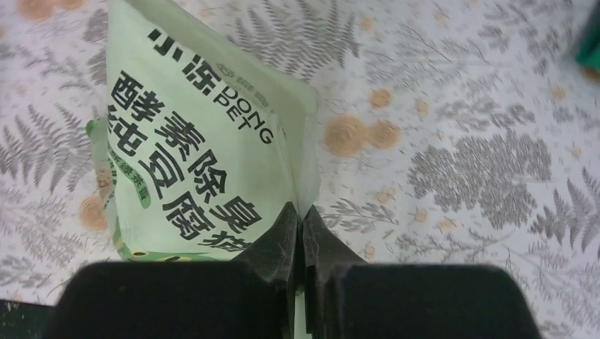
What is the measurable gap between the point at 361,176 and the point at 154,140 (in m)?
0.221

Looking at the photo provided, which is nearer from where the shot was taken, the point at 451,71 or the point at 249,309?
the point at 249,309

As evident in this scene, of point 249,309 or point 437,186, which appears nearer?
point 249,309

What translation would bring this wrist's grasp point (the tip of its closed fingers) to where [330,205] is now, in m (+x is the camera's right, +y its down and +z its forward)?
(0.031, 0.017, 0.184)

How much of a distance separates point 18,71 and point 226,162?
1.117 ft

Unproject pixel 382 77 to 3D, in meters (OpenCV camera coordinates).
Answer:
(0.085, -0.102, 0.325)

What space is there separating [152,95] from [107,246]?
26.6cm

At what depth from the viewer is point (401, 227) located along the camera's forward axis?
0.333m

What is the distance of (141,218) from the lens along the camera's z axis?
0.185m

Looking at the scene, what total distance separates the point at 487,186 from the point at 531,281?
0.384ft

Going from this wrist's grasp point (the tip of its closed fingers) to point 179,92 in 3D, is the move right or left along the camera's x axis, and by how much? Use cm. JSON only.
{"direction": "left", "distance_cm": 6.1}

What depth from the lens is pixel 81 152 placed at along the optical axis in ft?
1.104

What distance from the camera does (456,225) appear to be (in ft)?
1.088

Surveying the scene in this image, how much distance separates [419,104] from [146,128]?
0.269 m

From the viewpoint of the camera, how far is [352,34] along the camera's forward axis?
0.323 meters

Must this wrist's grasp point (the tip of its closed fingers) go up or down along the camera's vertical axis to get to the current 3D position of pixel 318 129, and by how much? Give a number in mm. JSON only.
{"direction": "up", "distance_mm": 65}

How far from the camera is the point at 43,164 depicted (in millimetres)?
338

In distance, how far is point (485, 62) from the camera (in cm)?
32.2

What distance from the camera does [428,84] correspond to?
324 mm

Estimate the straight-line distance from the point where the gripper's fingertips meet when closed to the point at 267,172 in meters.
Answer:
0.026

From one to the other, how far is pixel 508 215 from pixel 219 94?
0.331m

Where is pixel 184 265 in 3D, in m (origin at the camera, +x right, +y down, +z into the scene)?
(-0.013, 0.010, 0.033)

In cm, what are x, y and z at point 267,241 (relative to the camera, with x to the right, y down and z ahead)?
(-1.1, 2.1, 9.6)

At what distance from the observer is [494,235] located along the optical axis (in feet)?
1.087
